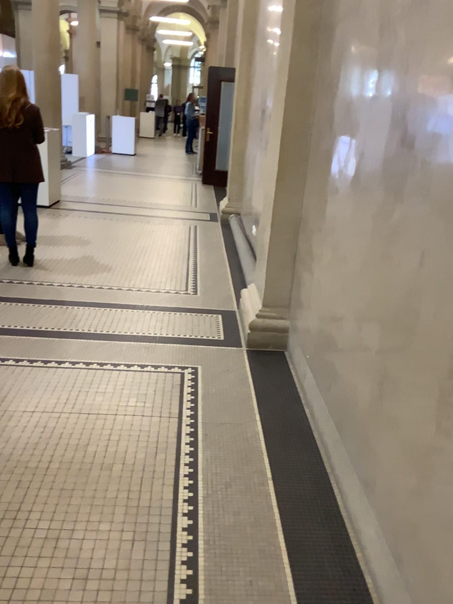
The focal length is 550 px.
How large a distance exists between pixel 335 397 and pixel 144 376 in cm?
119

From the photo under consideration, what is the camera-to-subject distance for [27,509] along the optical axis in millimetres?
2097

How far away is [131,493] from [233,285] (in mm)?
2782

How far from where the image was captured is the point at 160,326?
12.8 ft

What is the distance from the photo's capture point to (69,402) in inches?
113

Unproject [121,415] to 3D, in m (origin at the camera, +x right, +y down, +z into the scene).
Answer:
(-0.53, 0.57, 2.78)

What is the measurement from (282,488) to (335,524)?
28 cm

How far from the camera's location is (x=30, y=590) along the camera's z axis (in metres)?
1.76

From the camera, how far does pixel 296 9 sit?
3.16 metres

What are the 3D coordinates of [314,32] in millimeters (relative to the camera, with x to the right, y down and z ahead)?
(488, -1499, 3083)

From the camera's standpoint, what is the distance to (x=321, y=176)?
2929mm

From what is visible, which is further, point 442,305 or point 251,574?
point 251,574

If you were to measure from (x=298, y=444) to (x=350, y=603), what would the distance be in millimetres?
910

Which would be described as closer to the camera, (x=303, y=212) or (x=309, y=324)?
(x=309, y=324)

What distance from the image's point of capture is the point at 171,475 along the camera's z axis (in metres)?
2.35

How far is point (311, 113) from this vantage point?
3.18 m

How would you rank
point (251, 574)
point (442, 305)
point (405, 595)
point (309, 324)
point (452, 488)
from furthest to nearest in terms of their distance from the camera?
1. point (309, 324)
2. point (251, 574)
3. point (405, 595)
4. point (442, 305)
5. point (452, 488)

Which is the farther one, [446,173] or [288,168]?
[288,168]

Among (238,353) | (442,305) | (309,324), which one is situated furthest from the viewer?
(238,353)

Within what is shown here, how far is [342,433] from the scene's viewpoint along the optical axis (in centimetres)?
235

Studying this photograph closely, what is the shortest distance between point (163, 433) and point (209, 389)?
0.53 m

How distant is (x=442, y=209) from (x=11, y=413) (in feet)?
7.20

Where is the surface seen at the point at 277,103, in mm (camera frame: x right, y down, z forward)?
(308, -1194, 3324)
